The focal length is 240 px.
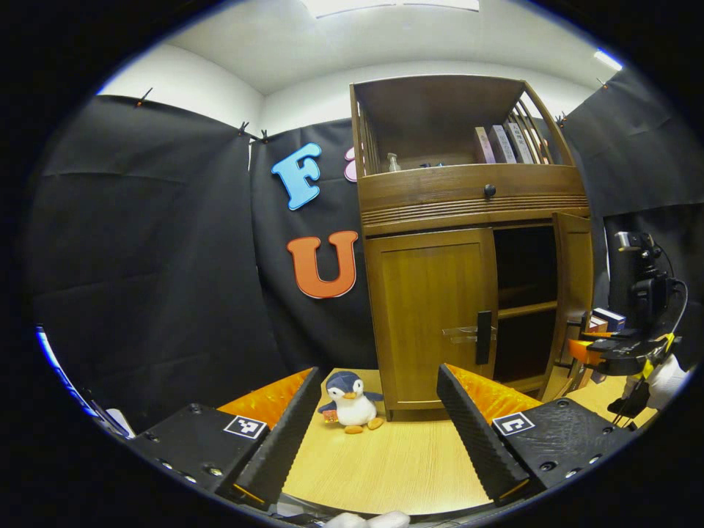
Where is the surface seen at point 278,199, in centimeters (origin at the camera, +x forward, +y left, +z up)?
(98.7, 33.8, 32.5)

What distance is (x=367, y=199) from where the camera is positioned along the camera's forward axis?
0.458 m

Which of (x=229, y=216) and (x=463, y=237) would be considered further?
(x=229, y=216)

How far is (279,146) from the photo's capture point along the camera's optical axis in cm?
98.3

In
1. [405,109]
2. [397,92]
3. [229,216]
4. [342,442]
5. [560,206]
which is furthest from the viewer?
[229,216]

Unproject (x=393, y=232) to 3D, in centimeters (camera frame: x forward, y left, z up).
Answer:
(44.7, -8.0, 6.9)

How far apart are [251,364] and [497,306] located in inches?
34.75

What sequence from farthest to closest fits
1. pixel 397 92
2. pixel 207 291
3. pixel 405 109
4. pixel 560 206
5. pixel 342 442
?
1. pixel 207 291
2. pixel 405 109
3. pixel 397 92
4. pixel 342 442
5. pixel 560 206

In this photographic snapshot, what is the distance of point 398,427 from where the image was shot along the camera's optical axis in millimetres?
488

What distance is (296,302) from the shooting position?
0.977 meters

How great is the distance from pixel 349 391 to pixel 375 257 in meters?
0.360

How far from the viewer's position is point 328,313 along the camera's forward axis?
3.127 feet

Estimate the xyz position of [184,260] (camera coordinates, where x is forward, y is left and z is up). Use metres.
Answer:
(0.653, 0.578, 0.015)

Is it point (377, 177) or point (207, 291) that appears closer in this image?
point (377, 177)

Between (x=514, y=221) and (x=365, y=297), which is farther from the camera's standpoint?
(x=365, y=297)

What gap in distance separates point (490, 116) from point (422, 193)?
575mm

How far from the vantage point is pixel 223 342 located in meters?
0.722

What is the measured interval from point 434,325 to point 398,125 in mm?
772

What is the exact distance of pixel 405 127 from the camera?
0.723m

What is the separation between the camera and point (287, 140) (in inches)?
38.48

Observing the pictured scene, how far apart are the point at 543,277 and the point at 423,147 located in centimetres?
65.2

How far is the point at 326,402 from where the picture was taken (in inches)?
24.70

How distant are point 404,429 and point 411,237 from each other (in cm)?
57.0
